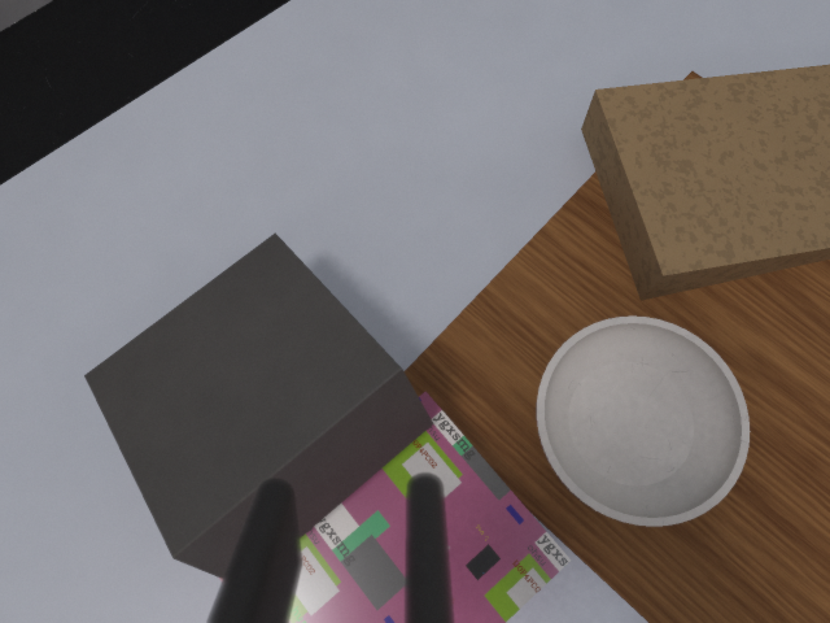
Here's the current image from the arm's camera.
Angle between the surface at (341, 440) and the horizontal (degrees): 70
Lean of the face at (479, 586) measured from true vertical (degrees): 90
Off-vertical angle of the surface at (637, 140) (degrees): 81
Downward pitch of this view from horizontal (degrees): 72
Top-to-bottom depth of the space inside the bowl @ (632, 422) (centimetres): 1.6
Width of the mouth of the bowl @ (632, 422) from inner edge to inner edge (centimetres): 7.6
